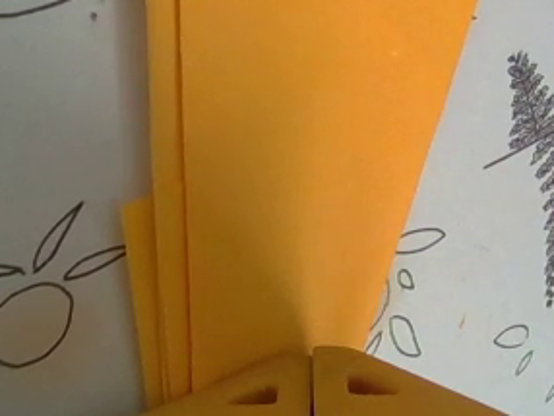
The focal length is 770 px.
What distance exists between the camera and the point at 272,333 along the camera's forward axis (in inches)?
3.51

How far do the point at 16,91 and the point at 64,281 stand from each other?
19mm

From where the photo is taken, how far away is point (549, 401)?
14.5cm

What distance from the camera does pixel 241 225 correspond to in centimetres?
8.1

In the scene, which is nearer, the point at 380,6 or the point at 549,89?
the point at 380,6

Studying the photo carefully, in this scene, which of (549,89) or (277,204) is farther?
(549,89)

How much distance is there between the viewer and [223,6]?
0.234 feet

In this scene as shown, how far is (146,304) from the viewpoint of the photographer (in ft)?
0.26

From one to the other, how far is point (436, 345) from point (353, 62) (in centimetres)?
5.0

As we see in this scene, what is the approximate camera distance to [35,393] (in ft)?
0.25

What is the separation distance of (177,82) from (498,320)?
0.07 metres

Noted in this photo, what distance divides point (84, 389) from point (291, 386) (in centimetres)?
2.1

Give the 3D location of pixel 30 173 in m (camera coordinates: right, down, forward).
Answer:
(-0.022, -0.003, 0.067)

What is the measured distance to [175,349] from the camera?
0.08m

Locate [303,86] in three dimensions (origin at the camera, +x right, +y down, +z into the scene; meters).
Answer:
(0.003, -0.013, 0.080)

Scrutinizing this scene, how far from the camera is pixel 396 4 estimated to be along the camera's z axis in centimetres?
8.5

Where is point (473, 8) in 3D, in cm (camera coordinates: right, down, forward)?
(2.5, -2.6, 9.5)

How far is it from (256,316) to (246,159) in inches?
0.73

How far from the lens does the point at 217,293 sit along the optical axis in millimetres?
82

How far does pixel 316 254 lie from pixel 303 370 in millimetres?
13
